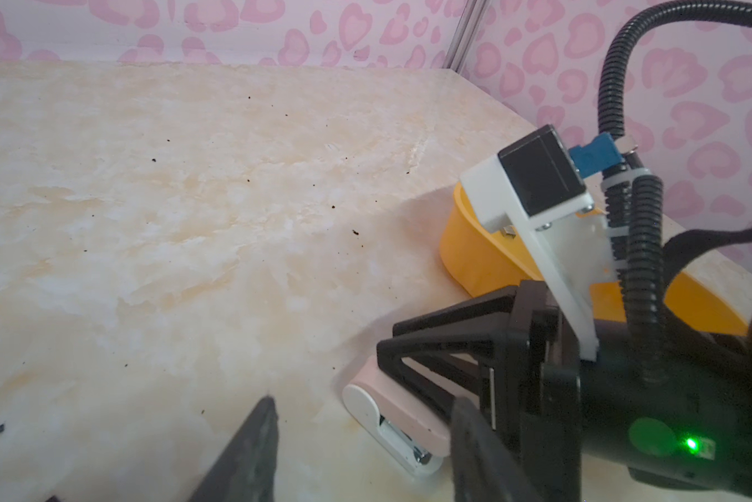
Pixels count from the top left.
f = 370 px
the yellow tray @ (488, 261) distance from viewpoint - 0.289m
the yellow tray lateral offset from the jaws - right by 0.102m
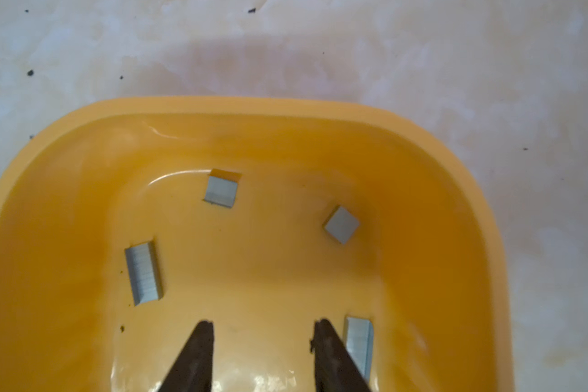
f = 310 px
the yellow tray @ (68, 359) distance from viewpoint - 0.131m
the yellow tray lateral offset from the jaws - left by 0.081m
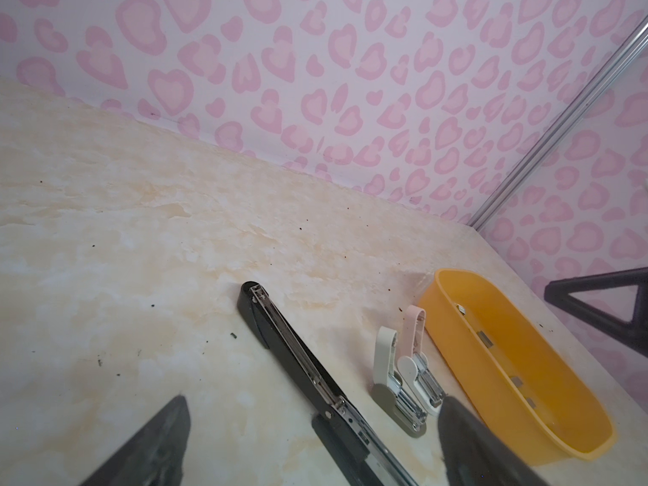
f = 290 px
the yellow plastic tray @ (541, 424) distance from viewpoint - 0.288m
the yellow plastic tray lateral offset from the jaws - right by 0.236m
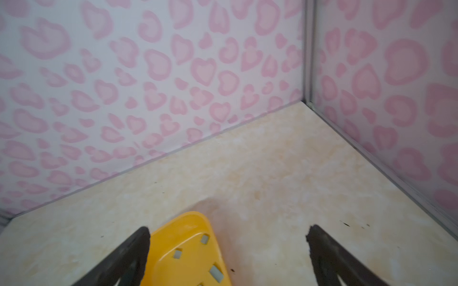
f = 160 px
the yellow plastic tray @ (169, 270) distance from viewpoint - 0.312m
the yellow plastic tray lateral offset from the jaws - left by 0.111m
